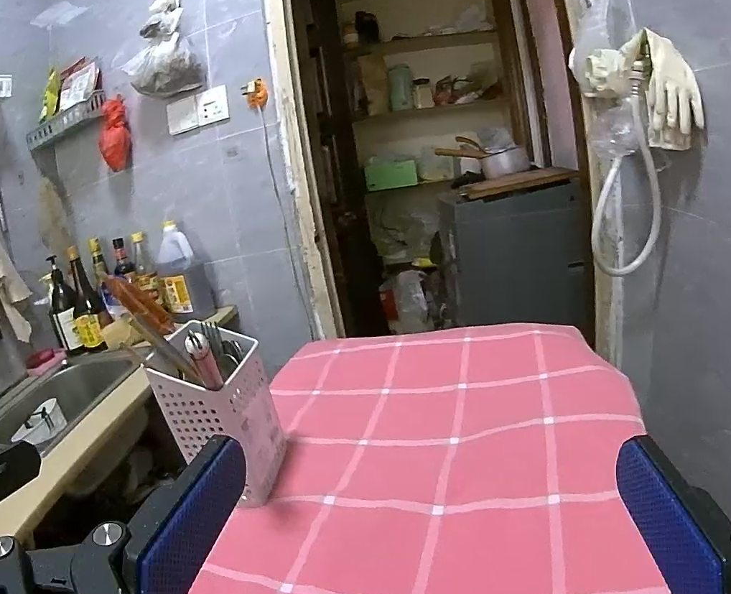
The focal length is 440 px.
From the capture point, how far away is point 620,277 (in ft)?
3.132

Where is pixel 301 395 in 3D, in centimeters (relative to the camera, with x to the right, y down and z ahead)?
(-9.3, 13.8, 61.3)

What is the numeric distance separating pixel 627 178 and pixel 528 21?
4.435ft

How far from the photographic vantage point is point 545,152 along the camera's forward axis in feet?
6.188

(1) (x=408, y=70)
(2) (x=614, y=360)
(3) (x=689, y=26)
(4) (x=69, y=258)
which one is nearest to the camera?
(3) (x=689, y=26)

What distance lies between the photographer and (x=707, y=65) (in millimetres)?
526

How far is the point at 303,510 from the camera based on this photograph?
37.9 centimetres

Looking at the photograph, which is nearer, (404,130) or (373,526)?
(373,526)

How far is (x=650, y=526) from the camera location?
0.251 ft

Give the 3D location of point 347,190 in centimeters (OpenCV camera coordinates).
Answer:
(-8.4, -45.0, 184.3)

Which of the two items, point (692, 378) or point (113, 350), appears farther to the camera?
point (113, 350)

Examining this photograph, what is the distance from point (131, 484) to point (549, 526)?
1.044 metres

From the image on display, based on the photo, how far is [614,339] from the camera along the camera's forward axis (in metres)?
1.005

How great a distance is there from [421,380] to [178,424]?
1.056 ft

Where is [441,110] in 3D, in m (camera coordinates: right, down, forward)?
(0.375, -0.974, 2.140)

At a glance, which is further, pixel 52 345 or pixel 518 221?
pixel 518 221

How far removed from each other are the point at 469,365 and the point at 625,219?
634mm

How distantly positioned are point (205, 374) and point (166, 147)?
88.8 centimetres

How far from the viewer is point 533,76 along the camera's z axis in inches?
71.49

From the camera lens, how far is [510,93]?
1951mm

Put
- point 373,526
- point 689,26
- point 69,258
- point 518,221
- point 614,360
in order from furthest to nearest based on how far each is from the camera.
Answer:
point 518,221
point 614,360
point 69,258
point 689,26
point 373,526

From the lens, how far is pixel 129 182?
1.053 meters

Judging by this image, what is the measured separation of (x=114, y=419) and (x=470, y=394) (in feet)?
1.824
